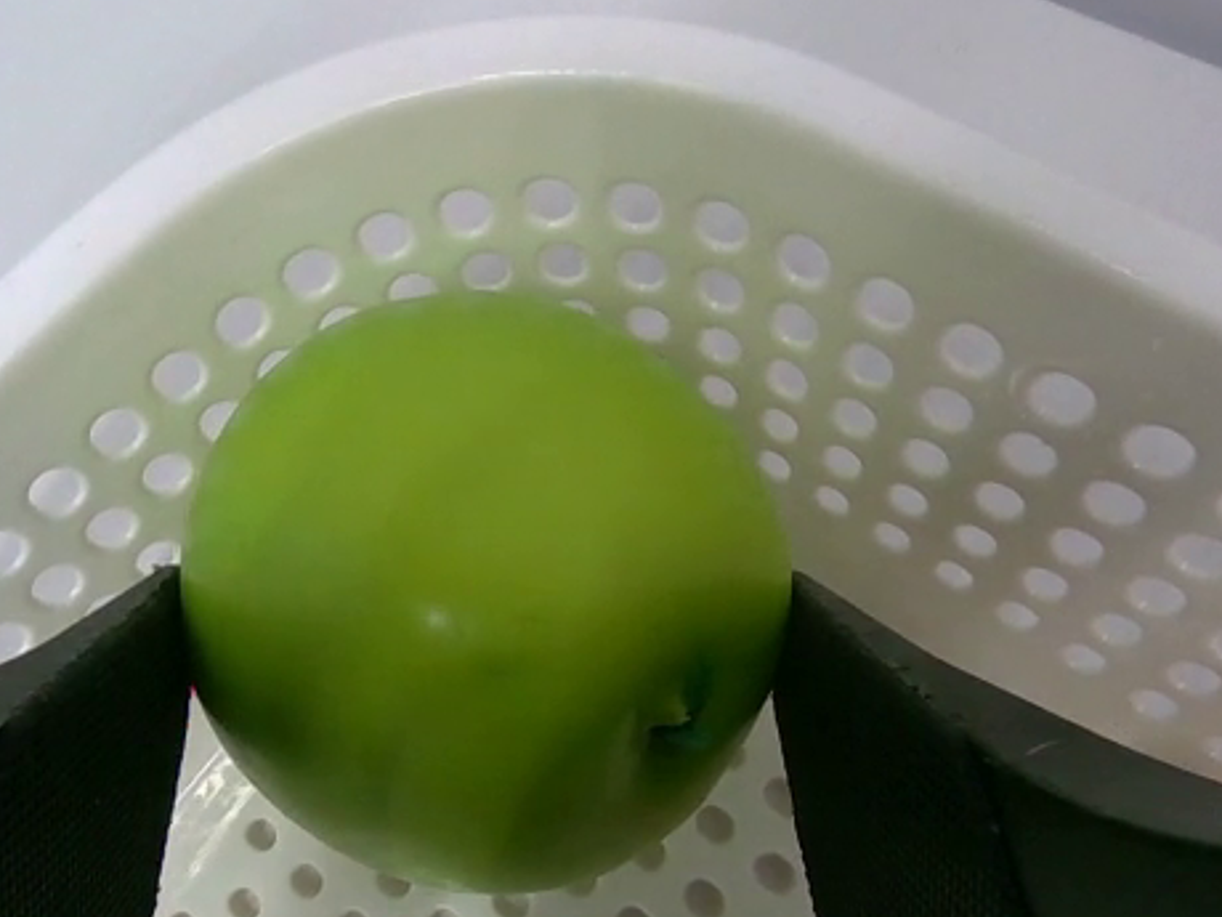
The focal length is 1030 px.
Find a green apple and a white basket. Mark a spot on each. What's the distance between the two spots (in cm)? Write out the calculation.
Green apple: pixel (487, 570), depth ≈ 11.2 cm
White basket: pixel (1032, 410), depth ≈ 12.5 cm
Difference across the image ≈ 6.9 cm
Depth difference = 12.5 - 11.2 = 1.3 cm
Distance = √(difference across the image² + depth difference²) = √(6.9² + 1.3²) = 7.0 cm
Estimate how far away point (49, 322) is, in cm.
12.9
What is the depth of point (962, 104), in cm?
21.8
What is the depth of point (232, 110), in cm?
13.3
